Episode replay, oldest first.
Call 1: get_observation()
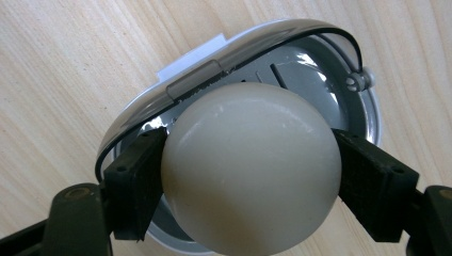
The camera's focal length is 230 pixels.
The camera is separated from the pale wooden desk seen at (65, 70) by 14 cm.
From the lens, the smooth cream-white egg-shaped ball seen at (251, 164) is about 8 cm away.
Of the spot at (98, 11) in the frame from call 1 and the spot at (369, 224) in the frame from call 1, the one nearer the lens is the spot at (369, 224) in the frame from call 1.
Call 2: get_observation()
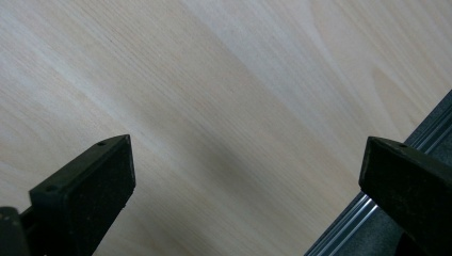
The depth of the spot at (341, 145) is 17 cm.
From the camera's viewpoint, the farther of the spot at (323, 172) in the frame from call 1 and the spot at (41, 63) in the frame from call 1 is the spot at (41, 63) in the frame from call 1.
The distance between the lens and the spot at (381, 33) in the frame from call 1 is 14 cm.
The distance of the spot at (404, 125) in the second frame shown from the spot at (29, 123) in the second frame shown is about 25 cm.
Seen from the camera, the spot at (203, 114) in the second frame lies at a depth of 15 cm.
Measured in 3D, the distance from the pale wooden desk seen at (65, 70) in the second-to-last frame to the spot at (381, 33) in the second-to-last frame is 19 cm.
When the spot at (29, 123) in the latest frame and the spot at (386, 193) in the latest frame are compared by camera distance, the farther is the spot at (29, 123) in the latest frame.
